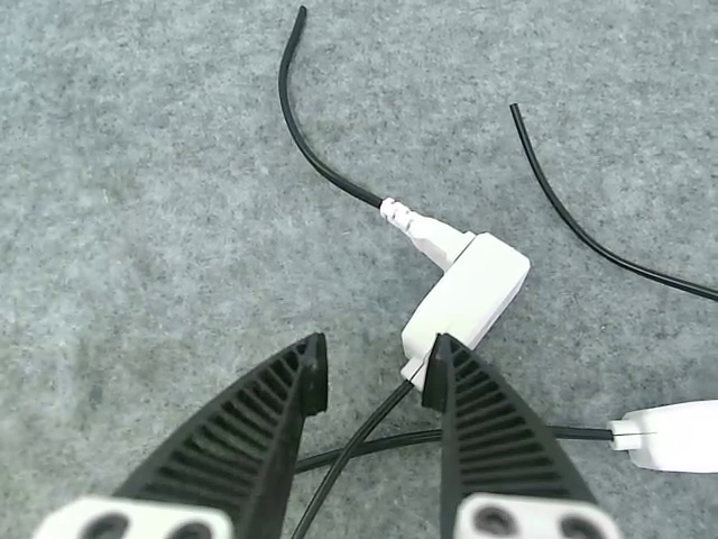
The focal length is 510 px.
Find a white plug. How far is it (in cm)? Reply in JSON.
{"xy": [666, 438], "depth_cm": 15.5}
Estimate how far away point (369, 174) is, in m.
0.210
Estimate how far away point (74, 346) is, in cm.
18.7
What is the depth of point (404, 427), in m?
0.177
